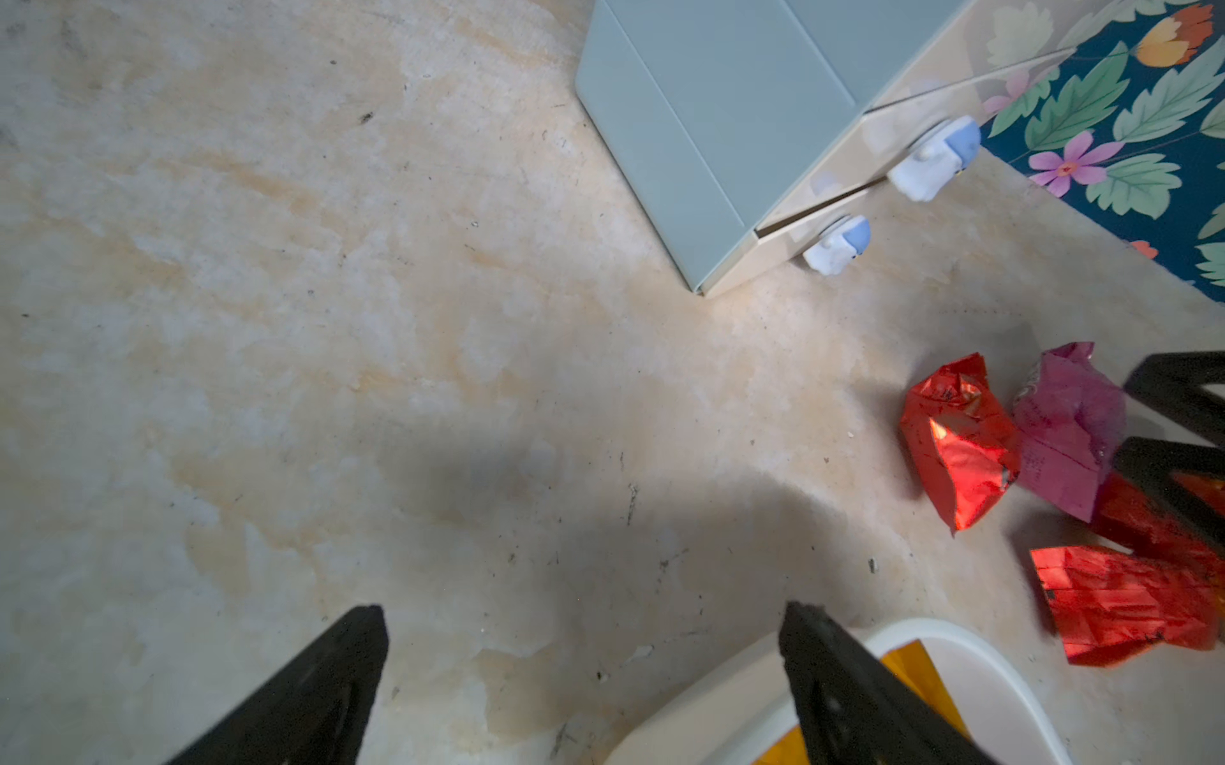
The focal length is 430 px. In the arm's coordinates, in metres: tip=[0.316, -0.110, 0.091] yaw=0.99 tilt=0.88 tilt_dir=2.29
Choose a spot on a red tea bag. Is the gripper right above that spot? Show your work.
Red tea bag: pixel (959, 431)
Where the gripper would land: (537, 599)
Gap right in the image ≈ 0.190 m
Gap up in the image ≈ 0.065 m
Image right, in the arm's axes = (cos(yaw), sin(yaw)) = (cos(0.99), sin(0.99)) = (0.549, 0.836)
Image up, in the arm's axes = (-sin(yaw), cos(yaw)) = (-0.836, 0.549)
Move = gap right × image right + gap up × image up = 0.190 × (0.549, 0.836) + 0.065 × (-0.836, 0.549) = (0.050, 0.195) m
Goal = tip + move = (0.316, -0.110) + (0.050, 0.195) = (0.366, 0.085) m
Length of the move = √(0.050² + 0.195²) = 0.201 m
Lined up (within 0.02 m)? 0.201 ≥ 0.02, so no
